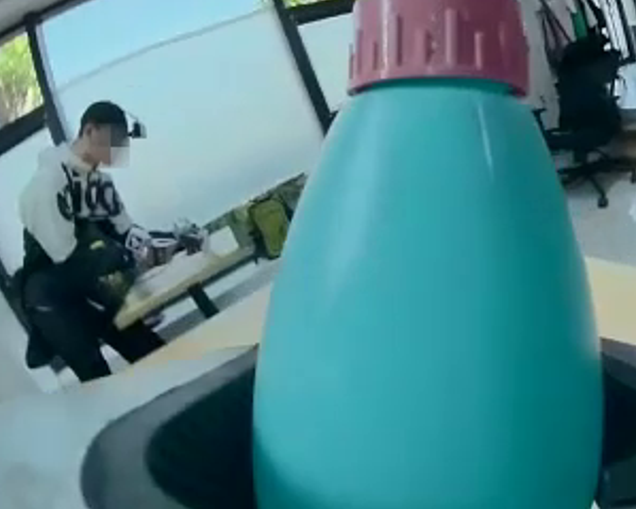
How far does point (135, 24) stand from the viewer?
181.8cm

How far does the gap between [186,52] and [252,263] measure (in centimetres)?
152.6

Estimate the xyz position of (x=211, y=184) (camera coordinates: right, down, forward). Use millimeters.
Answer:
(-752, -465, 2258)

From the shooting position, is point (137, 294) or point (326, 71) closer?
point (137, 294)

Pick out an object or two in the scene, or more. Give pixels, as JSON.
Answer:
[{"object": "pink collar", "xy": [439, 35]}]

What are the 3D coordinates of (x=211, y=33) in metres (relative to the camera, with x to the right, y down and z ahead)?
(-0.830, -1.477, 1.962)

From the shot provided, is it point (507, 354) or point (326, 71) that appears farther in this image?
point (326, 71)

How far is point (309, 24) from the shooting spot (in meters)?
2.066

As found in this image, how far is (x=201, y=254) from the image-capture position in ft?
5.225

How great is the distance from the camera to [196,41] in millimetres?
1961

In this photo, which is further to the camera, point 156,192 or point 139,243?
point 156,192

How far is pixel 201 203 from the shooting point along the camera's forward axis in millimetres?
2269

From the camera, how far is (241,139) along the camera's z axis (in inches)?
87.80

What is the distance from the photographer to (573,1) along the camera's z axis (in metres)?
1.837

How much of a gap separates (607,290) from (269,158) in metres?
2.284

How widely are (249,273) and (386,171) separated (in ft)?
7.278

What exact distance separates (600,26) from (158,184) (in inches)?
166.72

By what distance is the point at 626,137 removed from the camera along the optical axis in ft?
5.040
